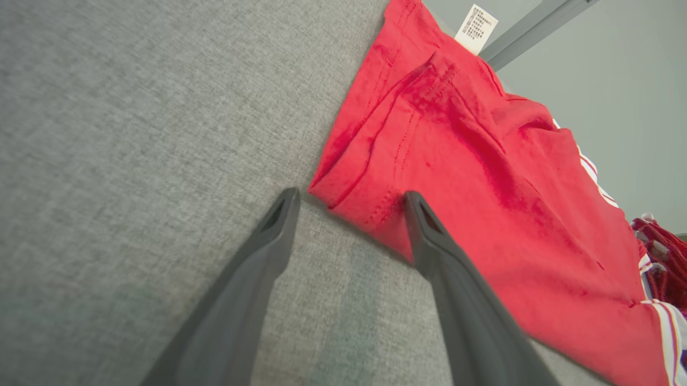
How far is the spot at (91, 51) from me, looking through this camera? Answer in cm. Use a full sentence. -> Along the camera's viewing axis, the spot at (91, 51) is 7.3 centimeters out.
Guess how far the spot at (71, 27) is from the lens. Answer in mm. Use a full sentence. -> From the viewpoint of this photo, the spot at (71, 27) is 72 millimeters away.
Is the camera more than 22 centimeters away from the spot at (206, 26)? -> Nope
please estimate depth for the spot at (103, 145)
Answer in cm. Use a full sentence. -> The camera sees the spot at (103, 145) at a depth of 6.8 centimeters.
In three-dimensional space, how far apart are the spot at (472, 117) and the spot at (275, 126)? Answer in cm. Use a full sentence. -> As the crow flies, the spot at (472, 117) to the spot at (275, 126) is 10.7 centimeters.
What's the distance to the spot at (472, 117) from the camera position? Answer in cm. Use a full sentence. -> From the lens, the spot at (472, 117) is about 14.2 centimeters away.
